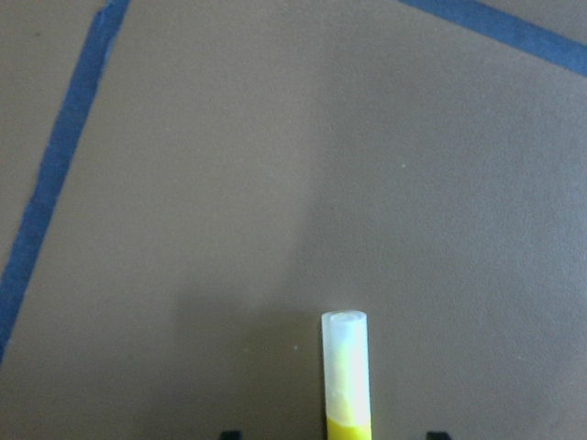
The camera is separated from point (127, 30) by 0.149 meters.
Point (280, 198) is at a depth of 0.152 meters.
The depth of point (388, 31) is 0.151 meters.
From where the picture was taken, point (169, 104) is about 0.150 meters away.
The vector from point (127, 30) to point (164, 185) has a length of 0.056 meters.
